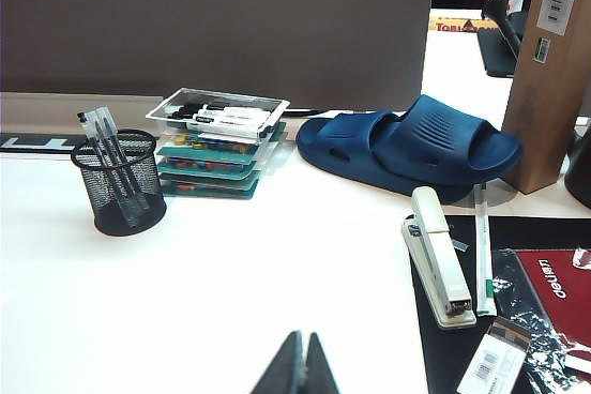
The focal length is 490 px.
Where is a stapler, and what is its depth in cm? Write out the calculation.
Position in the image: (424, 230)
Edge pixels: (413, 193), (457, 327)
Span in pixels = √((457 - 413)² + (327 - 193)²) = 141 px
Physical span ≈ 15.0 cm
Depth = focal length × physical span / span in pixels = 490 × 15.0 / 141 = 52.1 cm
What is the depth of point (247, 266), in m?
0.544
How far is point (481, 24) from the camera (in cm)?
127.5
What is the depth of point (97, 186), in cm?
55.8
